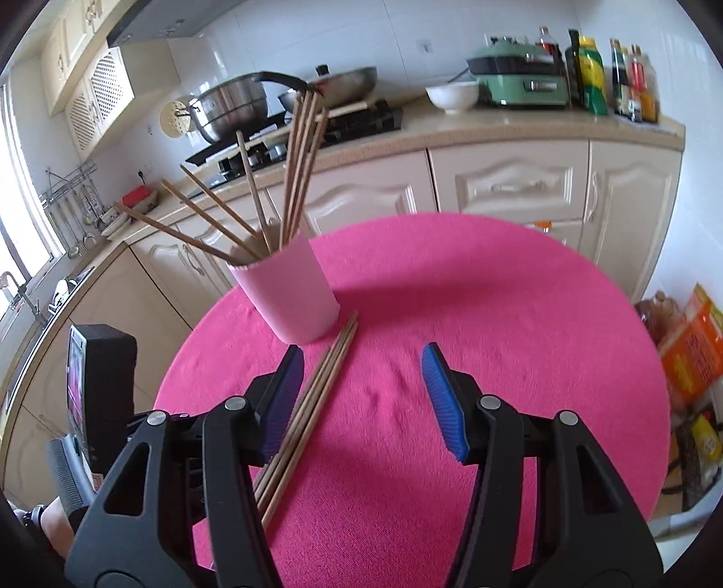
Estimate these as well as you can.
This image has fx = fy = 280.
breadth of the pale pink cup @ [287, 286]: 74 millimeters.
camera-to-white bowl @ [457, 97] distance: 565 millimeters.
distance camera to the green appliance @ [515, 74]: 459 millimeters.
